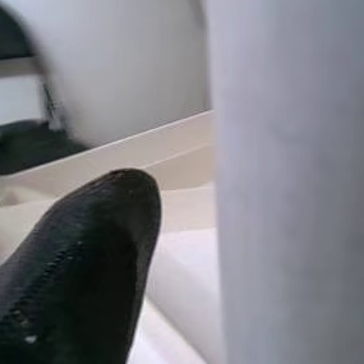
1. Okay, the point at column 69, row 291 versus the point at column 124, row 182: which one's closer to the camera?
point at column 69, row 291
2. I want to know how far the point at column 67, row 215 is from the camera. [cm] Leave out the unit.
8.4
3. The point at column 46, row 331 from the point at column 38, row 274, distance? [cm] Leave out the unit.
0.7
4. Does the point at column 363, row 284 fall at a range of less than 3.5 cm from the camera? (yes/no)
No
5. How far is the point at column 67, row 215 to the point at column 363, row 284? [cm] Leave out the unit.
4.6
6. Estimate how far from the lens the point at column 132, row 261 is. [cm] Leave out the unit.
7.5
